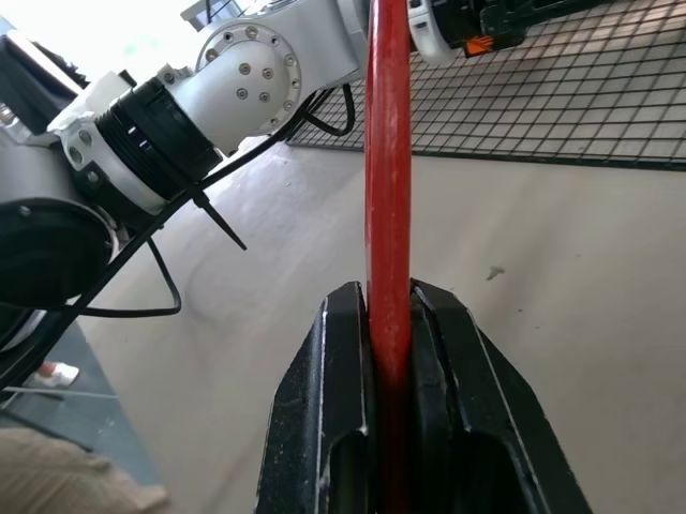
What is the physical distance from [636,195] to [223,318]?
0.820 feet

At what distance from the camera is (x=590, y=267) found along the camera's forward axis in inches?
6.97

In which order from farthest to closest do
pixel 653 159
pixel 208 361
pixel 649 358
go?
pixel 208 361 > pixel 653 159 > pixel 649 358

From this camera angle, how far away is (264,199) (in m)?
0.37

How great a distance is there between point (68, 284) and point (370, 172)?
0.614ft

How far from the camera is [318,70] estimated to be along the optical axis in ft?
0.70

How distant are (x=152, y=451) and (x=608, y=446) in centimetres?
23.7

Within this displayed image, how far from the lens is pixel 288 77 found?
0.21 m

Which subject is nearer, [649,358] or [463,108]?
[649,358]

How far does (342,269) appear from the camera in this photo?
10.29 inches

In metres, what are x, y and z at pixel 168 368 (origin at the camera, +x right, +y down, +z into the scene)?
(-0.118, 0.078, 0.296)

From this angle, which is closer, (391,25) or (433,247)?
(391,25)

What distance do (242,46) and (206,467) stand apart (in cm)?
21.3

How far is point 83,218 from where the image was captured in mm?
199

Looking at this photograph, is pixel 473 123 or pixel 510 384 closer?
pixel 510 384

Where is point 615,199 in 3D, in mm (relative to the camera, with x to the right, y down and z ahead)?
(126, -26, 190)

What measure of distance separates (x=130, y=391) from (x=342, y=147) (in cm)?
24.7

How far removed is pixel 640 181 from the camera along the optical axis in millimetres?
189

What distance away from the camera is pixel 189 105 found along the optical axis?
20.2 centimetres

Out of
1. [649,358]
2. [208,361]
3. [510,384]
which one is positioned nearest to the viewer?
[510,384]

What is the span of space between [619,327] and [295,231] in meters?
0.21

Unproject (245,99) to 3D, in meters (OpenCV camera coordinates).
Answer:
(-0.044, -0.077, 0.205)

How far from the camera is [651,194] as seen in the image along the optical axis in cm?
18.3
